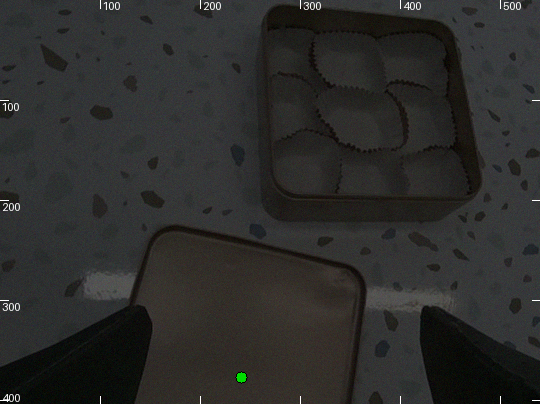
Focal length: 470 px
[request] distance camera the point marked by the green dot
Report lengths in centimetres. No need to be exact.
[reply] 37cm
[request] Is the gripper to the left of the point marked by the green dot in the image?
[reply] no
